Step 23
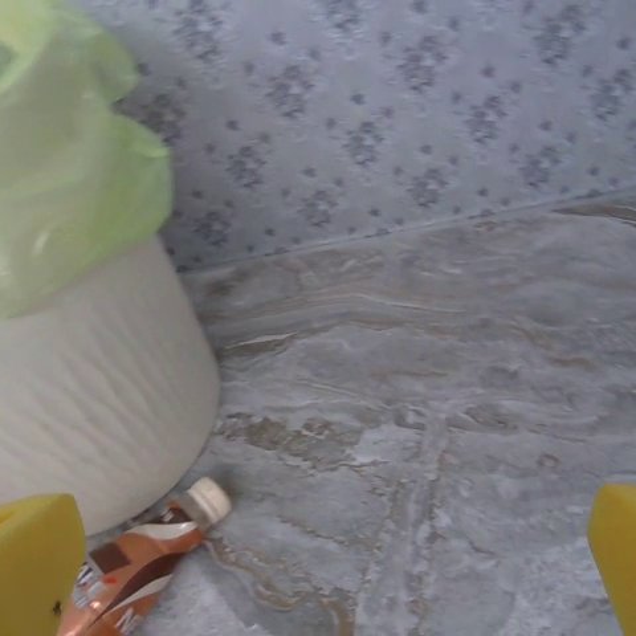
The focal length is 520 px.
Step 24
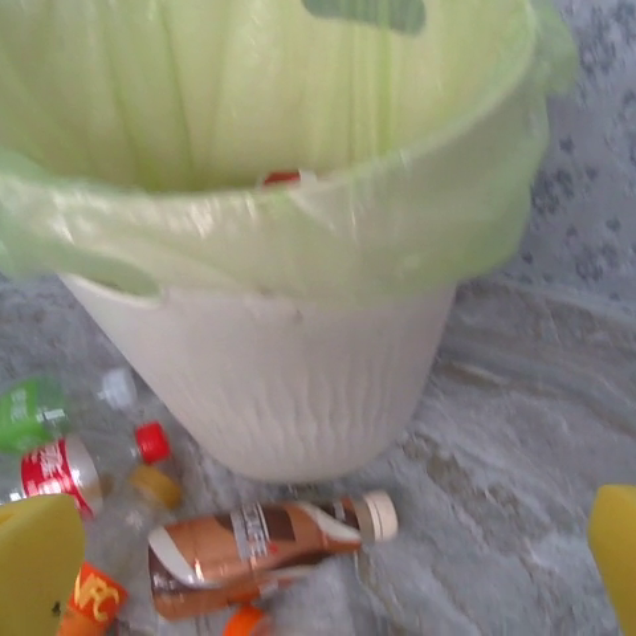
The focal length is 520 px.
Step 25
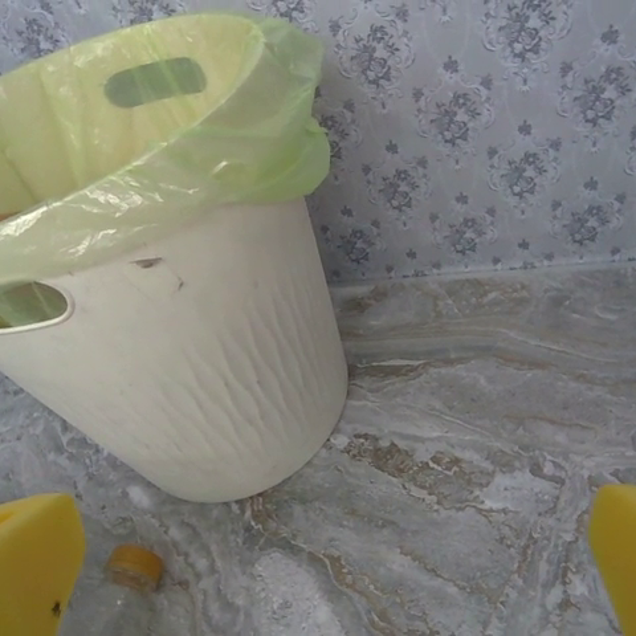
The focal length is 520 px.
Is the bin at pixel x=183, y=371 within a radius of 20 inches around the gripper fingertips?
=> Yep
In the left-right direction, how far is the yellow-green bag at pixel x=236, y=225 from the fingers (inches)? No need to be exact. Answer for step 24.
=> 1 inch left
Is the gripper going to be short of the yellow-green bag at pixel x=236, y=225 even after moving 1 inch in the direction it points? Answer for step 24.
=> Yep
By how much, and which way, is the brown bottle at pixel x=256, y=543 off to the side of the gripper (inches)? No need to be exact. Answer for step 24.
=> 2 inches left
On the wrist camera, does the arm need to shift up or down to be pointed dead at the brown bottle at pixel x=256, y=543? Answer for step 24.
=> Down
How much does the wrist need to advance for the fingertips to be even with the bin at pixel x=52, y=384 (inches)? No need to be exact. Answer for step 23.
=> Approx. 6 inches
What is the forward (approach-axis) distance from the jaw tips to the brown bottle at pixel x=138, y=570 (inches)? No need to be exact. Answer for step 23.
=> Approx. 6 inches
